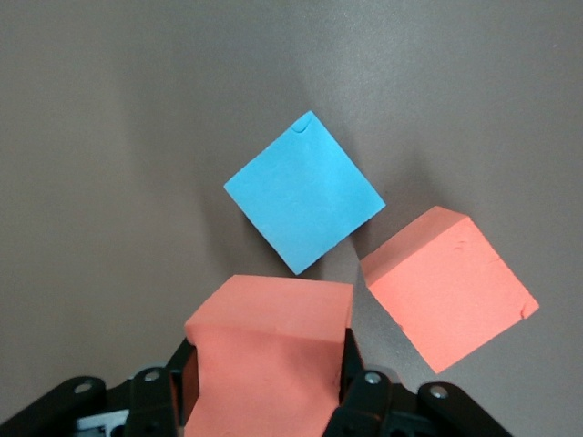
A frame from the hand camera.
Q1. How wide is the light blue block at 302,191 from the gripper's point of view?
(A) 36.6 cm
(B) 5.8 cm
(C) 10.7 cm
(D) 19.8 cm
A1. (B)

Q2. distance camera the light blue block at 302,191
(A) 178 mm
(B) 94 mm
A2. (A)

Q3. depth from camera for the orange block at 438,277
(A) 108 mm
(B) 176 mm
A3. (B)

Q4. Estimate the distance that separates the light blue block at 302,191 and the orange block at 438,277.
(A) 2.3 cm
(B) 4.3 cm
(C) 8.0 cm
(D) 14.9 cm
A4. (C)

